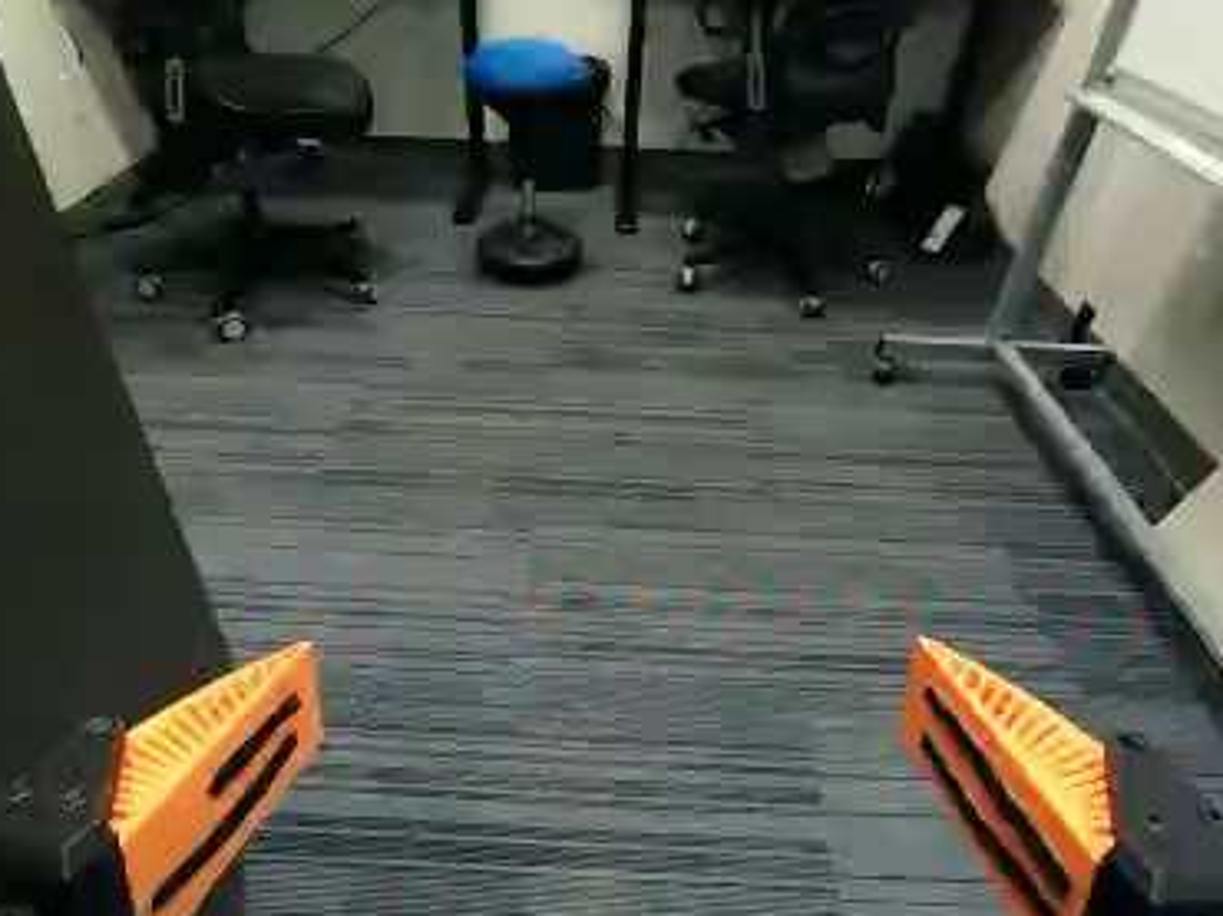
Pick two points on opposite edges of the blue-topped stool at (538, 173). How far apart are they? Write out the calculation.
Actual span ≈ 63.3 cm
Endpoints: (538, 41), (538, 282)
Apparent span = 282 - 41 = 241 px
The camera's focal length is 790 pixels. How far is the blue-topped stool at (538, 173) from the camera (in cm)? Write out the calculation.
Depth = focal length * actual span / apparent span = 790 * 63.3 / 241 = 207.5 cm
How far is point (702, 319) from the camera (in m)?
2.221
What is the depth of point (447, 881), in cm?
100.9
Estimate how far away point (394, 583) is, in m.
1.403
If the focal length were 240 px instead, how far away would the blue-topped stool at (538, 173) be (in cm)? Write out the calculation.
Depth = focal length * actual span / apparent span = 240 * 63.3 / 241 = 63.0 cm
